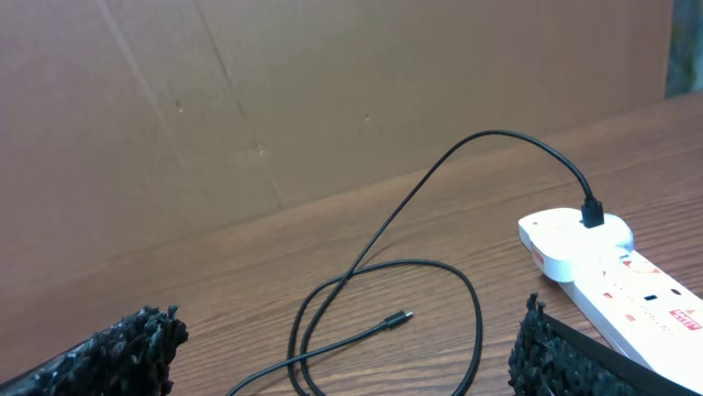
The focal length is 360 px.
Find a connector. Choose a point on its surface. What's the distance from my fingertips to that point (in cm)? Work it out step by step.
Where the fingertips would meet: at (347, 327), depth: about 9.5 cm
Connector: at (591, 208), depth: about 27.6 cm
Ahead = object depth - fingertip depth = 27.6 - 9.5 = 18.1 cm
Right of the fingertips: about 19.0 cm
Down from the fingertips: about -2.5 cm
Total distance = sqrt(ahead^2 + right^2 + down^2) = sqrt(18.1^2 + 19.0^2 + (-2.5)^2) = 26.4 cm
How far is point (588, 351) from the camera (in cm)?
6.9
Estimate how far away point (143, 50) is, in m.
0.56
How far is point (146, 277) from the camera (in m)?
0.59
